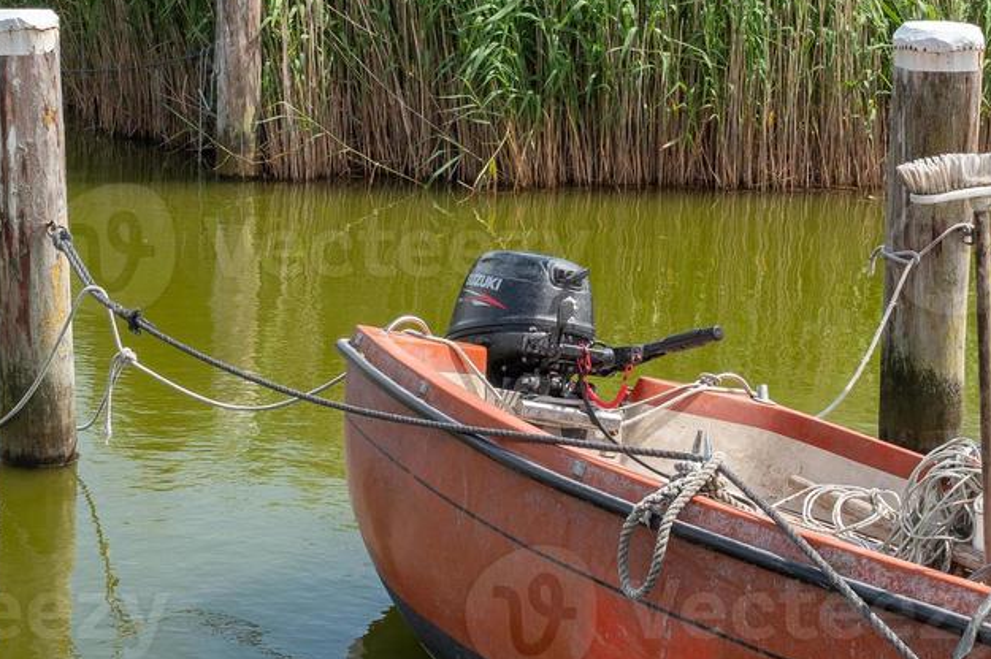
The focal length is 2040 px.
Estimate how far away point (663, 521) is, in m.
4.45
